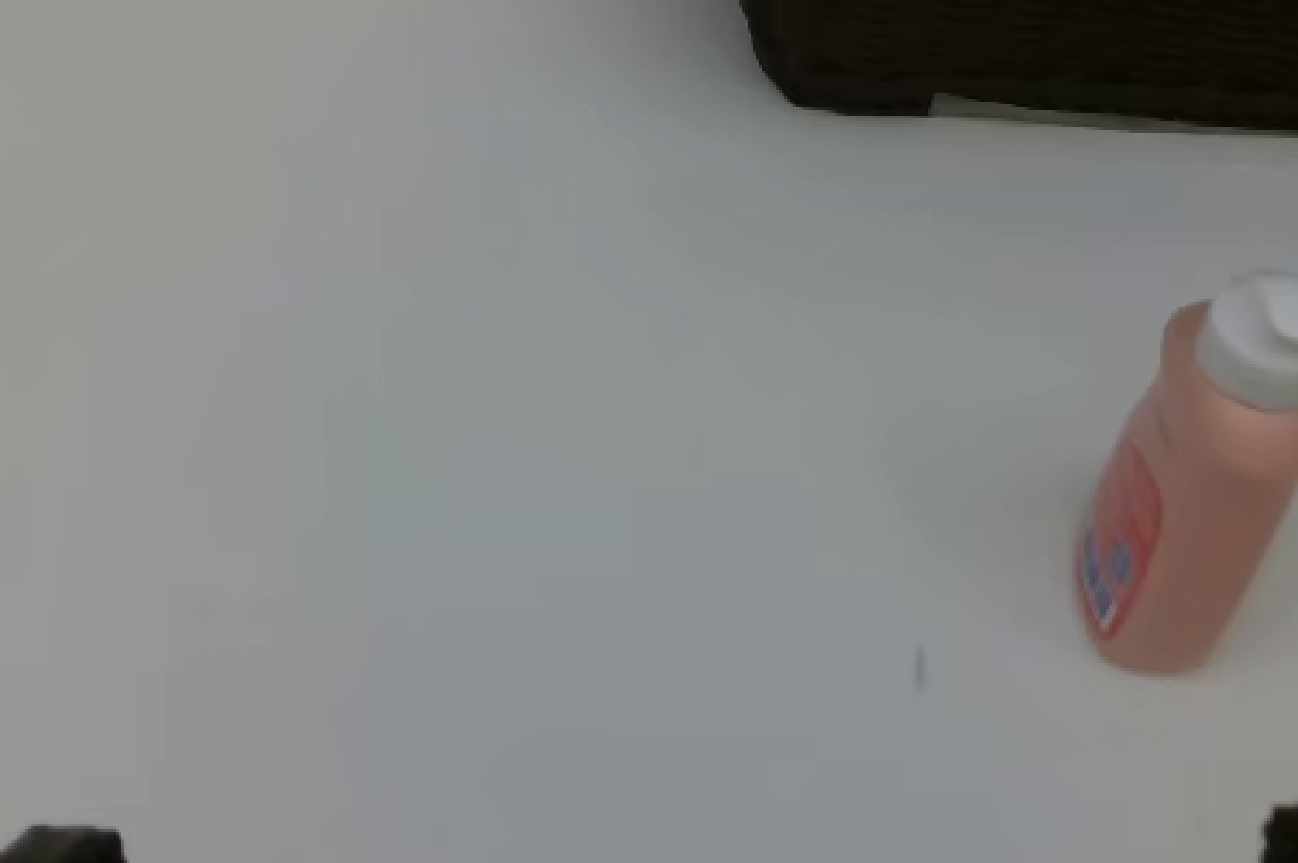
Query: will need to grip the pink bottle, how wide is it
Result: 38 millimetres
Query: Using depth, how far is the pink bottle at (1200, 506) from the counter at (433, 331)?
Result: 217 millimetres
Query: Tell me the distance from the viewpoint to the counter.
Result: 477 millimetres
